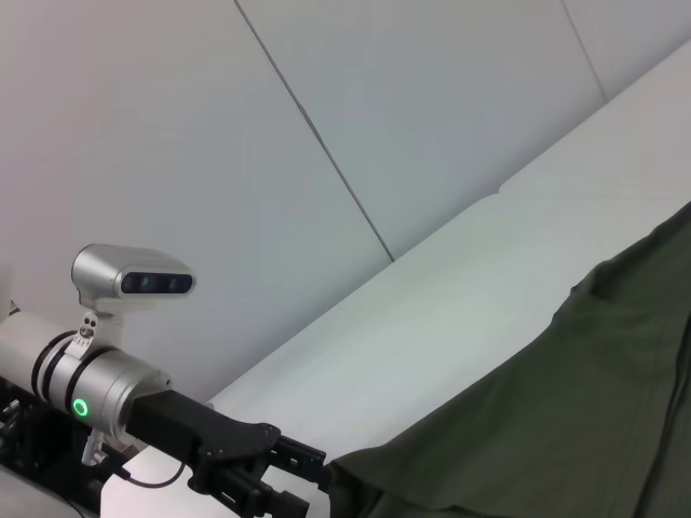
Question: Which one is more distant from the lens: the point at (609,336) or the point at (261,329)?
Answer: the point at (261,329)

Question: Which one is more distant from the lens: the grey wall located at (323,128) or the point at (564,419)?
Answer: the grey wall located at (323,128)

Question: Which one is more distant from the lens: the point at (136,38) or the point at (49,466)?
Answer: the point at (49,466)

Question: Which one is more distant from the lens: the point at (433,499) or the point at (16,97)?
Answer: the point at (16,97)

